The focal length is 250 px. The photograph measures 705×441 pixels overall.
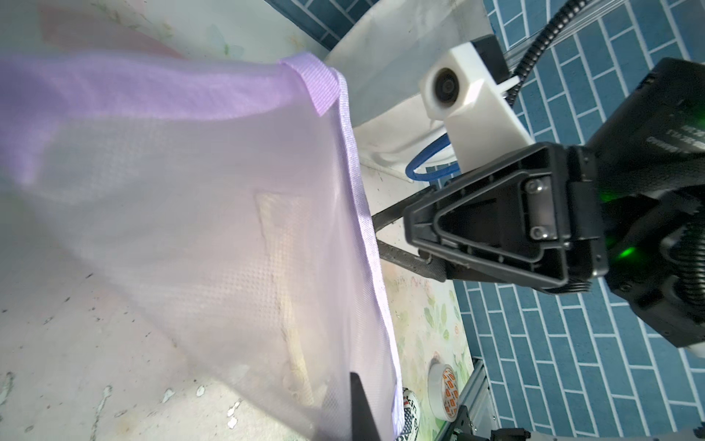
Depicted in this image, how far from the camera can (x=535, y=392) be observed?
662 mm

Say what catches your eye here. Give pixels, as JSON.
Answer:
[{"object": "mesh", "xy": [191, 229]}]

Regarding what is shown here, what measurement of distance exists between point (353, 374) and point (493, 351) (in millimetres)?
813

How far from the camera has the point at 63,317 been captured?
0.159 m

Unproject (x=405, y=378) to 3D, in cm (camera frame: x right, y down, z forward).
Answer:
(10.6, 23.0, 42.7)

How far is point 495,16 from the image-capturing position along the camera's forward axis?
0.534 metres

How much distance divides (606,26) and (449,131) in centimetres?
73.4

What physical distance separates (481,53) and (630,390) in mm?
810

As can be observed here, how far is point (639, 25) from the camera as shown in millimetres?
503

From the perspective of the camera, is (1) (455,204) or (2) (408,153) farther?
(2) (408,153)

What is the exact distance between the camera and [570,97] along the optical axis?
0.572 metres

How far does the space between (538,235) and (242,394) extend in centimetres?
25.3

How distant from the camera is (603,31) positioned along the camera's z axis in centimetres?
53.3

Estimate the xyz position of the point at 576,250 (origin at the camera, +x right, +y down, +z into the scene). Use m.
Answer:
(0.104, 0.006, 0.110)

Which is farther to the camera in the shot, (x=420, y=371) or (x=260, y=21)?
(x=420, y=371)

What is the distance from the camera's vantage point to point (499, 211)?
126 millimetres

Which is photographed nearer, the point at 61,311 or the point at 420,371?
the point at 61,311

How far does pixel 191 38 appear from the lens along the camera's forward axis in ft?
0.873
